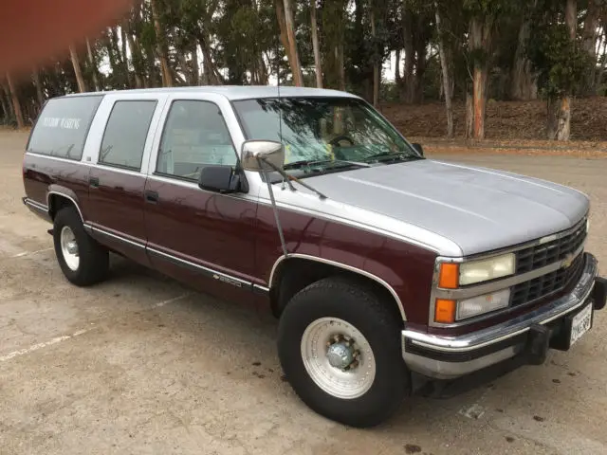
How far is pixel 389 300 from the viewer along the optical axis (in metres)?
2.76

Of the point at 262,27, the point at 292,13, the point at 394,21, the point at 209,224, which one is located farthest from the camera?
the point at 394,21

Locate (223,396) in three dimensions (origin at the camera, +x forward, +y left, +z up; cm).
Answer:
(330, 48, -102)

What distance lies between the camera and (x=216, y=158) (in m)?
3.61

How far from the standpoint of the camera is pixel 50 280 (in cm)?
555

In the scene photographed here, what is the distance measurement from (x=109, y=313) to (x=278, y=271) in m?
2.13

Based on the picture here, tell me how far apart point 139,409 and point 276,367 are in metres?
0.93

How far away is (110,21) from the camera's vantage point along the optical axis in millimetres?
1434

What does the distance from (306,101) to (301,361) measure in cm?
187

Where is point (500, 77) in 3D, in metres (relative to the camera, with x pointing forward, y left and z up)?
(31.36, -11.27, 8.61)

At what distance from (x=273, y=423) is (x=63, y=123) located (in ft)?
12.3

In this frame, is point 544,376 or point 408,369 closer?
point 408,369

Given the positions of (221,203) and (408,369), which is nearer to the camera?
(408,369)

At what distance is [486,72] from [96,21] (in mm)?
16722

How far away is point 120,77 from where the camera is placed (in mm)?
33875

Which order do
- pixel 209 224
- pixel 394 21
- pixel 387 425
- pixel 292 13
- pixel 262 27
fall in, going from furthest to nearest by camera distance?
pixel 394 21 → pixel 262 27 → pixel 292 13 → pixel 209 224 → pixel 387 425

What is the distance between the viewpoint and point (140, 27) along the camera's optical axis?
23266mm

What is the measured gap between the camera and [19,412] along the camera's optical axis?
3.16 m

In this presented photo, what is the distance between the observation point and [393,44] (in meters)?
28.9

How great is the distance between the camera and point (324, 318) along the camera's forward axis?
2.89 metres

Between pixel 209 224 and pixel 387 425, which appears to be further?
pixel 209 224

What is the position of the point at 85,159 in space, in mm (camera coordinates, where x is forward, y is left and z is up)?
(4766, 1894, 590)

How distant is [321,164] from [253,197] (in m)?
0.53
